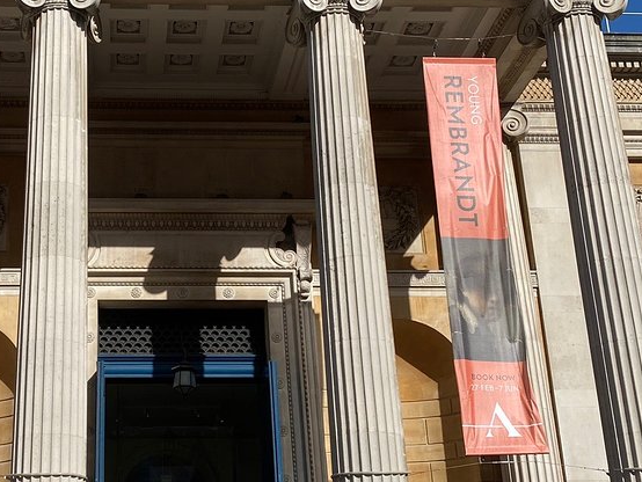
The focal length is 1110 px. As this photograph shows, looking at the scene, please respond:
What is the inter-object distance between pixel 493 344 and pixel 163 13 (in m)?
7.45

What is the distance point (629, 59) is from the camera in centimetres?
2215

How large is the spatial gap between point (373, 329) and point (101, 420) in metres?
6.19

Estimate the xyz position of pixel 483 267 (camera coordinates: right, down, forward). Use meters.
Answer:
(2.14, 0.34, 15.22)

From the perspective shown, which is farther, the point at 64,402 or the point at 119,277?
the point at 119,277

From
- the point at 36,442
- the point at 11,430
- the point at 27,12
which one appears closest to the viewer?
the point at 36,442

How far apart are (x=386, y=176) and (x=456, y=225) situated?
5.71 meters

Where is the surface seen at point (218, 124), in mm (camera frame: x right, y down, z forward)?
(-1909, -2167, 20506)

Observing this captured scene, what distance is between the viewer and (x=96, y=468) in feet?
59.5

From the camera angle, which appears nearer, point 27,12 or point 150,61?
point 27,12

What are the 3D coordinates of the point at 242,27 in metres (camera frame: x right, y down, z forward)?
(-1.31, -3.58, 18.50)

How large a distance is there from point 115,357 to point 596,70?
30.0 feet

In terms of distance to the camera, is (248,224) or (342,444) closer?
(342,444)

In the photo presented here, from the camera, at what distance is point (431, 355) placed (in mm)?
20407

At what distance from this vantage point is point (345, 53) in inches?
634

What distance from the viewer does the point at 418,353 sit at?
67.2 feet

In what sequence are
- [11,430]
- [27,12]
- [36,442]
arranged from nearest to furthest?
[36,442], [27,12], [11,430]

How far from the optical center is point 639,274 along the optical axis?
15.8 m

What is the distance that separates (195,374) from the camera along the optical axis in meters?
19.3

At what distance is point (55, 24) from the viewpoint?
1542cm

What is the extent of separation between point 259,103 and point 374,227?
20.5 ft

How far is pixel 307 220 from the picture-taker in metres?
20.1

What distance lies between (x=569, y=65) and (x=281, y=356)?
6779 mm
